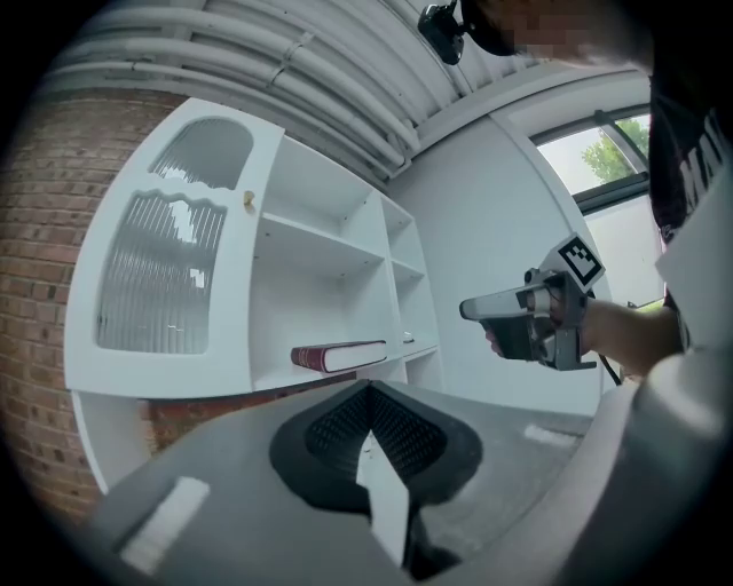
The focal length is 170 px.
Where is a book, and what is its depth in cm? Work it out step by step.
Location: (338, 356)
Edge pixels: (337, 343), (340, 372)
Apparent size = sqrt((340 - 337)**2 + (372 - 343)**2) = 29 px
Physical size ~ 5.6 cm
Distance = focal length * physical size / apparent size = 170 * 5.6 / 29 = 32.8 cm
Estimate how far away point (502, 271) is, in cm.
75.2
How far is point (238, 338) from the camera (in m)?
0.211
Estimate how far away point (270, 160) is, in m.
0.307
